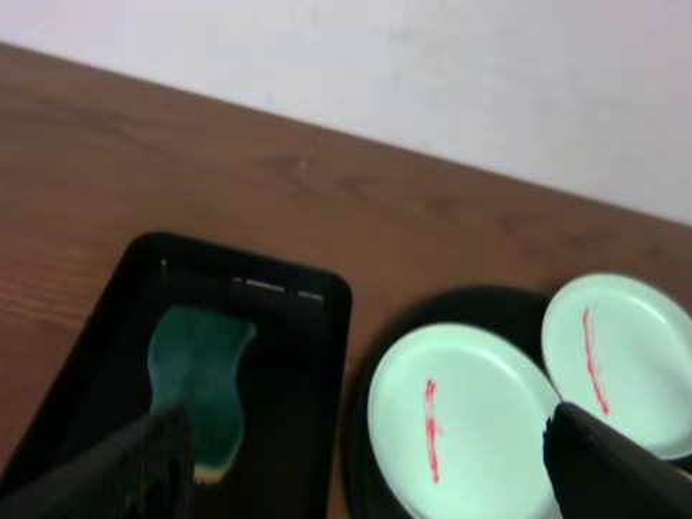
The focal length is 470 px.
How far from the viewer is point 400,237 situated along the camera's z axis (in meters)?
0.53

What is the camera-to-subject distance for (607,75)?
1.744ft

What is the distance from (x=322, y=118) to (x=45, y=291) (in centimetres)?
36.9

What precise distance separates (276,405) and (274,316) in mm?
81

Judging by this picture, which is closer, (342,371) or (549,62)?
(342,371)

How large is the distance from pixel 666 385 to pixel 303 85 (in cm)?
52.1

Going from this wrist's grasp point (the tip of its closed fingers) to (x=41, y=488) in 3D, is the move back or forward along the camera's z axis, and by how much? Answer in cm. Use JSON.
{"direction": "back", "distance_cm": 3.3}

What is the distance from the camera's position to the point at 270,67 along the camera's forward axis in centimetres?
55.6

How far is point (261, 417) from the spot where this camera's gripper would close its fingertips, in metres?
0.29

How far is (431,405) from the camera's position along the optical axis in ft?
1.30

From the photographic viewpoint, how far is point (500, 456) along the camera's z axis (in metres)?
0.39

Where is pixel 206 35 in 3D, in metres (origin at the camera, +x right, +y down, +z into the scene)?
(-0.156, -0.253, 0.534)

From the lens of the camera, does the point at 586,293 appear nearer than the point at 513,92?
Yes

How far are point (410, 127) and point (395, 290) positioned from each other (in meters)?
0.24

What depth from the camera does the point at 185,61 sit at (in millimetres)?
560

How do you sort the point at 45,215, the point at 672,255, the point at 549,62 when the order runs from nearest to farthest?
1. the point at 45,215
2. the point at 549,62
3. the point at 672,255

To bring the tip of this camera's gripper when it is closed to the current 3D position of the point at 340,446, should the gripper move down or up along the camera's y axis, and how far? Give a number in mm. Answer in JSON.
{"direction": "down", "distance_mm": 110}

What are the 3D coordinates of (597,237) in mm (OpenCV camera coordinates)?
(345, -31, 623)

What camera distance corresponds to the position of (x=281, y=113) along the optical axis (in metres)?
0.60

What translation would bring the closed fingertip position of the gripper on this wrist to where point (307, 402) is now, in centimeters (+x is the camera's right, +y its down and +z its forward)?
(-3.4, 8.1, 28.2)

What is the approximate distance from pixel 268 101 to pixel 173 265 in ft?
0.89

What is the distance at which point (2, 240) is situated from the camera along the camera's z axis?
404mm

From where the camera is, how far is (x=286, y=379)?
384mm

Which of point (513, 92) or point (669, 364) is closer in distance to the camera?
point (669, 364)

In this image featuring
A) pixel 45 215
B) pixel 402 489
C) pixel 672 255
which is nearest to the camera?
pixel 402 489

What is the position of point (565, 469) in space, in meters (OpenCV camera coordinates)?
(0.041, 0.039, 0.085)

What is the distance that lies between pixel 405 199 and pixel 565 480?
1.631 ft
